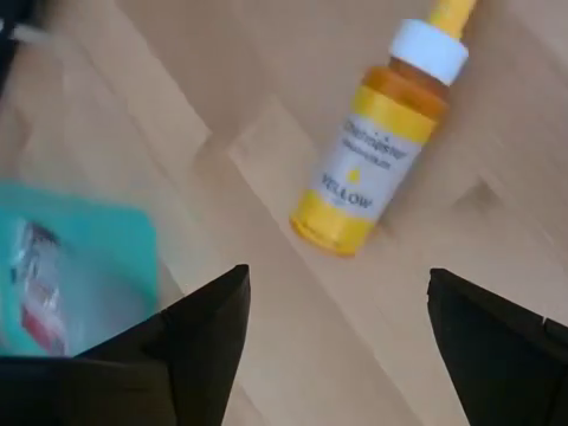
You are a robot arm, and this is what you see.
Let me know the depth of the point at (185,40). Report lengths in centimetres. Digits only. 22.5
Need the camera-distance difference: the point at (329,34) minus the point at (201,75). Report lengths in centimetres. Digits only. -4.3
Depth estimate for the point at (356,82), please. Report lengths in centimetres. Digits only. 17.5
